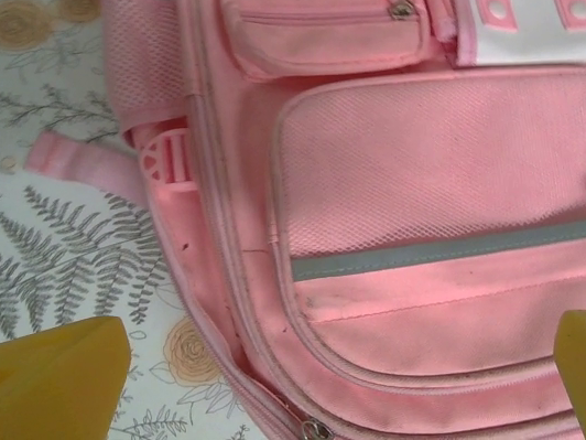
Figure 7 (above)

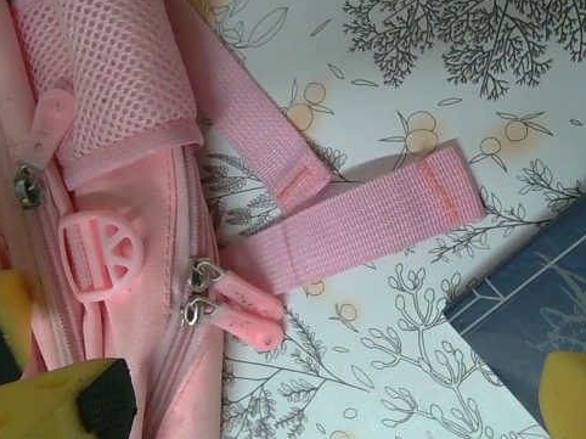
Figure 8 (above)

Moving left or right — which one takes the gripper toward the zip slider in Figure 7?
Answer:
right
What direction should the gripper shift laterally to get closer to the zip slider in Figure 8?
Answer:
left
